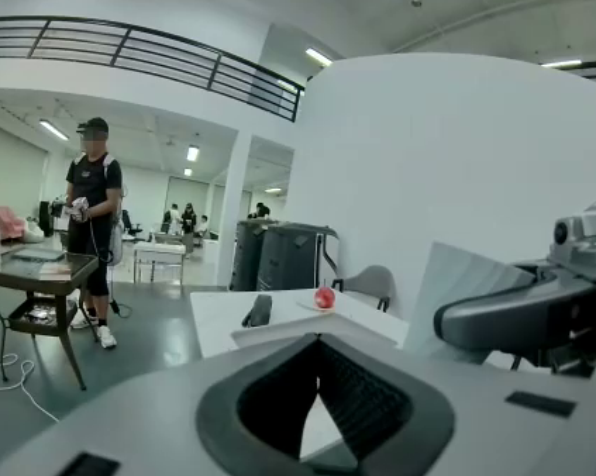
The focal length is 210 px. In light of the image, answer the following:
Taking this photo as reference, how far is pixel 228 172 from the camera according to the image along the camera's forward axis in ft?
9.668

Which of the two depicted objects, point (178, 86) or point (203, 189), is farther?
point (203, 189)

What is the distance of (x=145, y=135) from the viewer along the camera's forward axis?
351.2 cm

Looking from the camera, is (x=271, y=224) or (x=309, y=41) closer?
(x=271, y=224)

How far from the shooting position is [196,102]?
8.439 ft

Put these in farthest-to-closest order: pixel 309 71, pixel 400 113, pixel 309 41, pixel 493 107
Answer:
1. pixel 309 71
2. pixel 309 41
3. pixel 400 113
4. pixel 493 107

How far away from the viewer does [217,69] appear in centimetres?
271.1

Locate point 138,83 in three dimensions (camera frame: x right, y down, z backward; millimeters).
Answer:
(-2217, -2060, -2139)

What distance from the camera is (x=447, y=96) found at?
133.0cm

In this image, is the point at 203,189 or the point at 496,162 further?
the point at 203,189

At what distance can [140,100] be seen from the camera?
2198 mm

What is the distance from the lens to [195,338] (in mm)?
1688

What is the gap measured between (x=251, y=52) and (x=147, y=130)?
2345mm

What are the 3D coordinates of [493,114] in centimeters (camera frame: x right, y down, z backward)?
(140.8, -89.0, -103.7)

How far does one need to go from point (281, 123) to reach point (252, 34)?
6.330 feet

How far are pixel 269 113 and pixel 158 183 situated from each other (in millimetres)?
4242

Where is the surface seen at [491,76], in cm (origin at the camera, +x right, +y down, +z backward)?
(146.3, -123.7, -99.6)

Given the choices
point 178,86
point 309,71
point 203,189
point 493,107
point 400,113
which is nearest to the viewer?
point 493,107

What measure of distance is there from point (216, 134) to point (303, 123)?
1.590 meters

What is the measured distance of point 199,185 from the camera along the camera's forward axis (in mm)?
5675

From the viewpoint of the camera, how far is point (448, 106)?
1.330 metres

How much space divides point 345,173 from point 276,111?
81.32 inches

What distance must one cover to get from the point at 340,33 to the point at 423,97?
11.854ft
